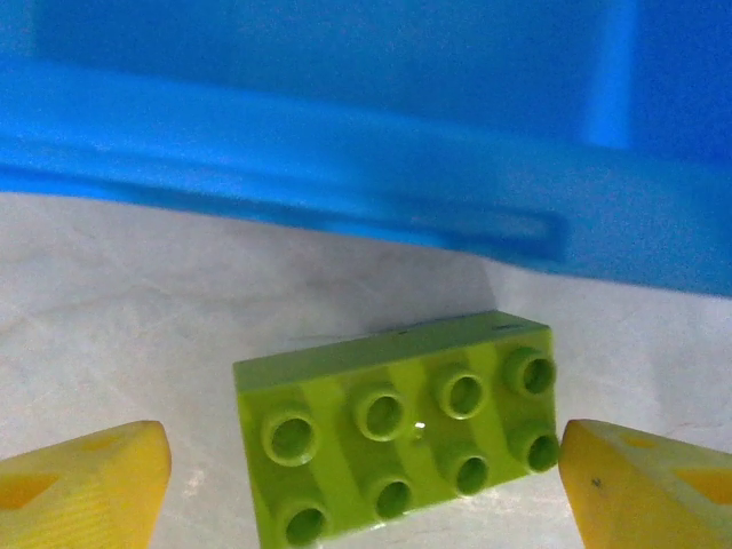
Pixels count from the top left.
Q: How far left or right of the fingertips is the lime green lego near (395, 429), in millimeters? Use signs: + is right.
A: 6
